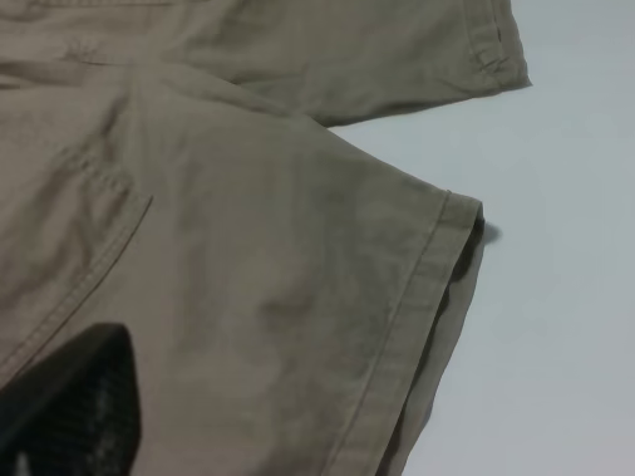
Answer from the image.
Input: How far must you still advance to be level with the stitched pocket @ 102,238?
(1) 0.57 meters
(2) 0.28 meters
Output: (2) 0.28 meters
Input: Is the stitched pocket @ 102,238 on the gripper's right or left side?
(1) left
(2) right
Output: (1) left
